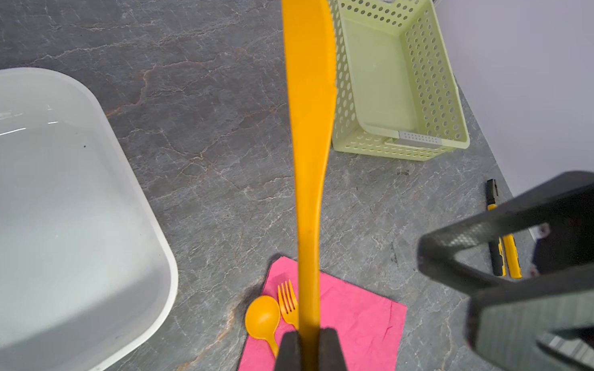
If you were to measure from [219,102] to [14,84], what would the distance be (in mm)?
194

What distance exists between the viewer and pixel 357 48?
506 mm

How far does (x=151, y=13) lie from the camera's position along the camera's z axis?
0.381 meters

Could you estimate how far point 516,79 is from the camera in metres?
0.562

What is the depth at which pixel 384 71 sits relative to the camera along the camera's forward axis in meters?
0.513

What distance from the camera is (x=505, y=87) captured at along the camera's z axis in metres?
0.581

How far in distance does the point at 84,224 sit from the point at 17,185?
0.066 metres

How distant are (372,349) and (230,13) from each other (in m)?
0.496

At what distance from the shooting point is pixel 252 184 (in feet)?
1.169

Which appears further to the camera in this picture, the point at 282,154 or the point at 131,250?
the point at 282,154

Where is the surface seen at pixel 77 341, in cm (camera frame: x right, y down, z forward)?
(-19.8, 13.2, 24.6)

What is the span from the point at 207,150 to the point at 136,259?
141 mm

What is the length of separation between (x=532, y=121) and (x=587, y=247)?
597 millimetres

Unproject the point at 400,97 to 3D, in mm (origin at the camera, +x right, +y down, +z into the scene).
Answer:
(195, -154, 508)

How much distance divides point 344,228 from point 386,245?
7.4 centimetres

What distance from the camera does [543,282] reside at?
68mm

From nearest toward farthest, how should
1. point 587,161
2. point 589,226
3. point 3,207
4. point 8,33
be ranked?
point 589,226
point 3,207
point 8,33
point 587,161

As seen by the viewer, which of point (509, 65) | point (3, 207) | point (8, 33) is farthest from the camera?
point (509, 65)

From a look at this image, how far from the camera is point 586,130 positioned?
1.586 feet

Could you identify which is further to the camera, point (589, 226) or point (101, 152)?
point (101, 152)

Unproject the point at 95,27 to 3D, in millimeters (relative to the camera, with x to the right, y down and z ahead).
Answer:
(-248, -182, 347)

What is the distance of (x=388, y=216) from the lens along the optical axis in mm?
419

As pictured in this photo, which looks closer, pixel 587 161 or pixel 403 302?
pixel 403 302
